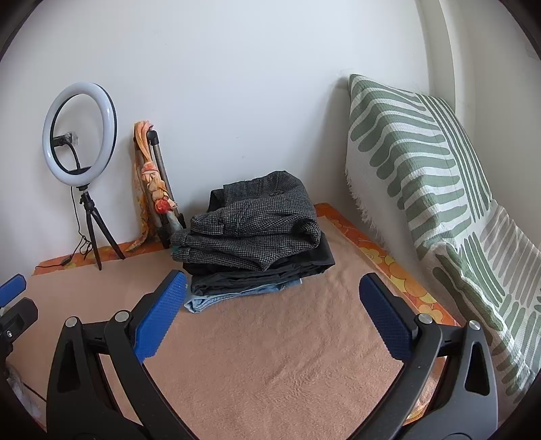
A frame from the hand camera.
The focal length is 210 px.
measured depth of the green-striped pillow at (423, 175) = 37.8cm.
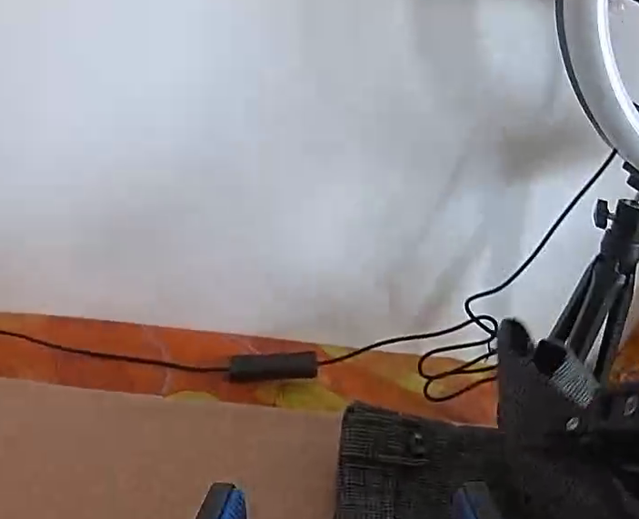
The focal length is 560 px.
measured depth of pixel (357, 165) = 42.6cm.
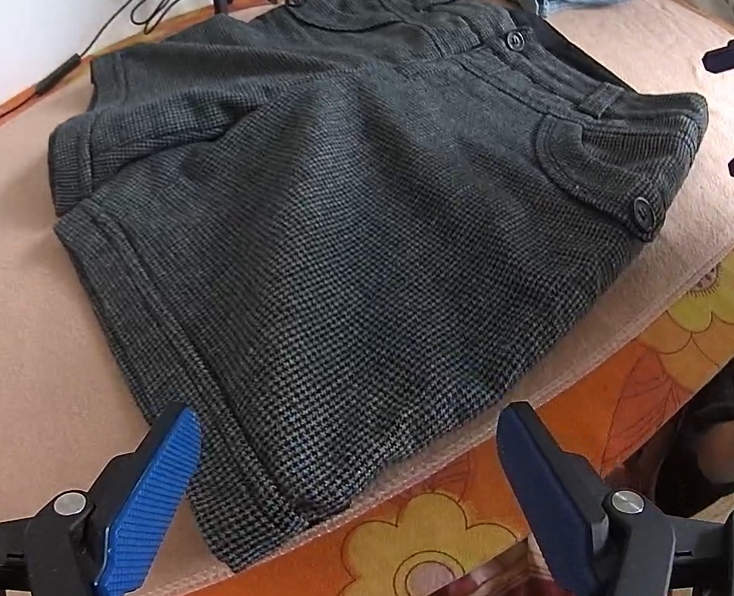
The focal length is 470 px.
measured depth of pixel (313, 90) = 26.3cm.
